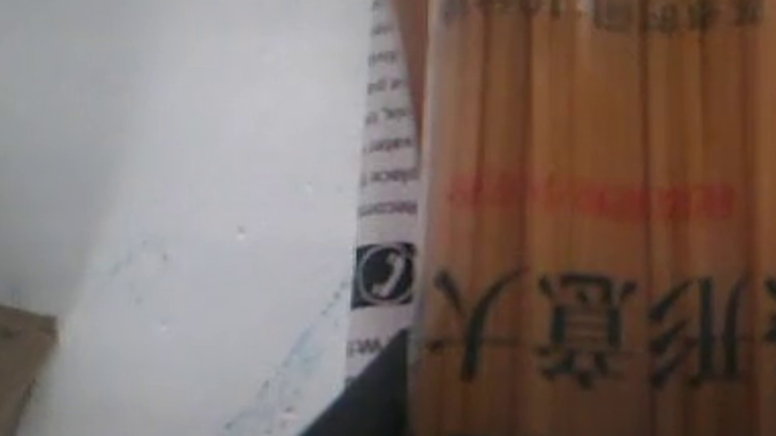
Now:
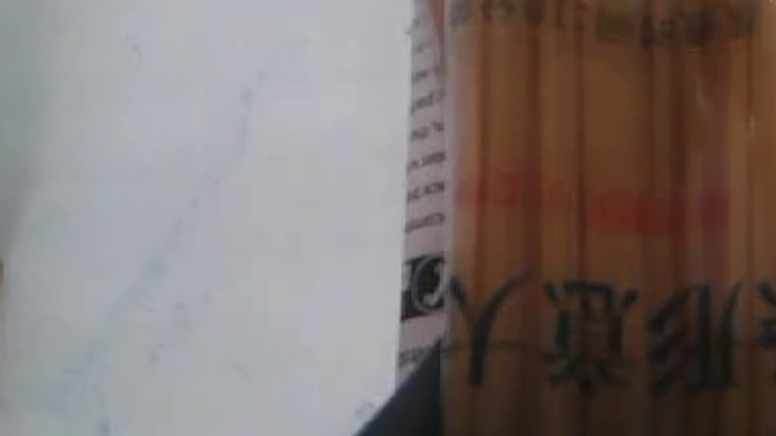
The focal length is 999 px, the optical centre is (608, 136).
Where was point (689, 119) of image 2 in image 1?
moved
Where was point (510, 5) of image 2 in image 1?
moved
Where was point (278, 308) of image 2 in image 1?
hidden
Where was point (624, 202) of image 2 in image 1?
moved
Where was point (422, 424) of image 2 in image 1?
on the gripper
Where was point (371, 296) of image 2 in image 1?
hidden
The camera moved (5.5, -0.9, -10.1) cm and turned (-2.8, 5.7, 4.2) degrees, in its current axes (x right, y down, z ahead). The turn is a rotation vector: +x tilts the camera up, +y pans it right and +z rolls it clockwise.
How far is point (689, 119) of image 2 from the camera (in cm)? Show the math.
Same point in image 1: it moved, so can't triangulate
Depth ≈ 8.8 cm
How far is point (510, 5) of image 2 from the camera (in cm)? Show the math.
Same point in image 1: it moved, so can't triangulate
Depth ≈ 8.8 cm
